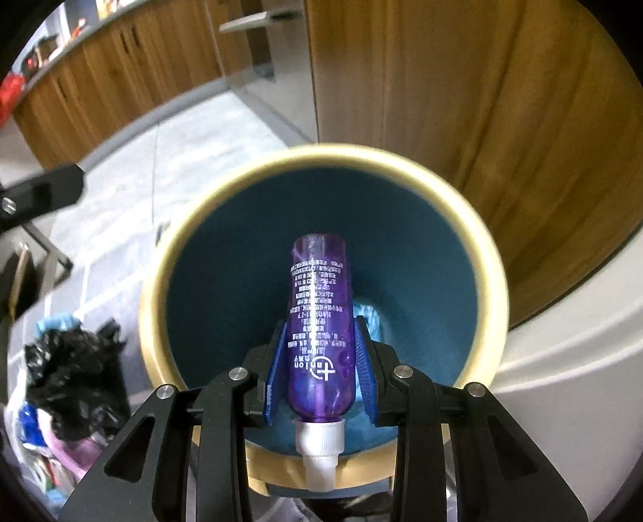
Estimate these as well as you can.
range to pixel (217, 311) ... 8.2 inches
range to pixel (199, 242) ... 7.6 inches
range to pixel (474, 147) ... 6.2 inches
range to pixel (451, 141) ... 7.0 inches
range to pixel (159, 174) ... 26.7 inches
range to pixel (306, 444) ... 3.3 inches
